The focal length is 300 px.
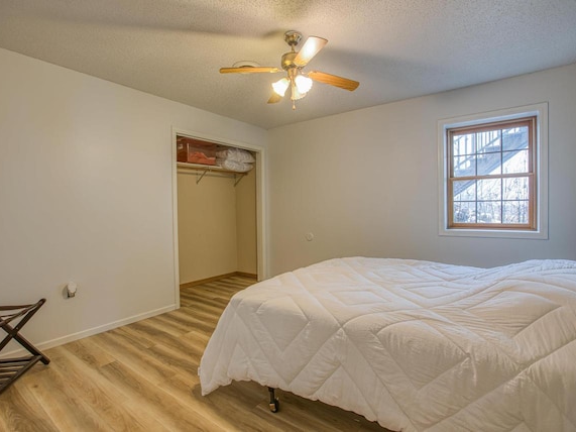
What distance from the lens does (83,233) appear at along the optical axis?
2647 millimetres

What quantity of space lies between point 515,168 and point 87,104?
428 cm

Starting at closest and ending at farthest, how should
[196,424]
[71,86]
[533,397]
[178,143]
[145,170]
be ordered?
[533,397], [196,424], [71,86], [145,170], [178,143]

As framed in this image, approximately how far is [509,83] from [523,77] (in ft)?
0.34

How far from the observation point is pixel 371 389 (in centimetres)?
132

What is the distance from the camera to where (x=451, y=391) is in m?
1.16

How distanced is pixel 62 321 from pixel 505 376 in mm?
3132

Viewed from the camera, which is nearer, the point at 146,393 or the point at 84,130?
the point at 146,393

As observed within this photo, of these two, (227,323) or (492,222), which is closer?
(227,323)

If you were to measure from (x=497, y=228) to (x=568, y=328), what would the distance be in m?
2.41

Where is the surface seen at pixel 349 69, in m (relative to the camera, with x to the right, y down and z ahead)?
(0.56, -1.35, 2.74)

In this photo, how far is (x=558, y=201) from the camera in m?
2.85

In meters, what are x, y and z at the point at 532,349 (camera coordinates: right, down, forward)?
(0.89, 0.49, 1.11)

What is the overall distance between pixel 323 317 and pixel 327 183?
2.86m

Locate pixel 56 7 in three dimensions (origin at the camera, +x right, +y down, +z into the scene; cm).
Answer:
(-145, -130, 179)

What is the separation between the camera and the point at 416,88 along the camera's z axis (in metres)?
3.22

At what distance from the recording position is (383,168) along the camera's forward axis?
146 inches

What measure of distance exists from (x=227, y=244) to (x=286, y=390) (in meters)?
3.76

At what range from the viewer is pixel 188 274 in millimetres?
4476

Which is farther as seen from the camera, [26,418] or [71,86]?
[71,86]

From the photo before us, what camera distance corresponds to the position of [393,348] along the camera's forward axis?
1281 mm

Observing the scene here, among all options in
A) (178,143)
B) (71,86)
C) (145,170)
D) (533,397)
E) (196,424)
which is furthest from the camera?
(178,143)

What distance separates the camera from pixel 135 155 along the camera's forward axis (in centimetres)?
303
